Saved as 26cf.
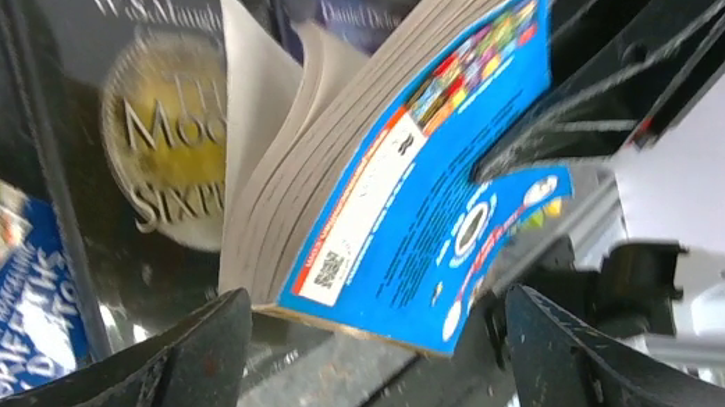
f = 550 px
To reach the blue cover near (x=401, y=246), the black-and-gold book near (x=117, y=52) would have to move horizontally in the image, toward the right.
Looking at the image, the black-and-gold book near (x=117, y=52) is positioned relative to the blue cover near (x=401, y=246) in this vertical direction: up.
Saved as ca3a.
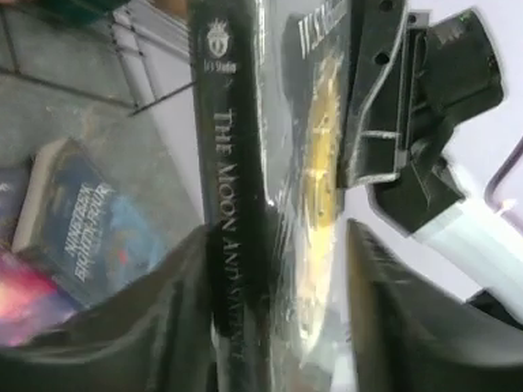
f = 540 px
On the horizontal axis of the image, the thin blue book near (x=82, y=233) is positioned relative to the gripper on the left.
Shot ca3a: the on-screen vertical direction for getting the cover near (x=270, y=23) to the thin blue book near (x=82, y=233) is down
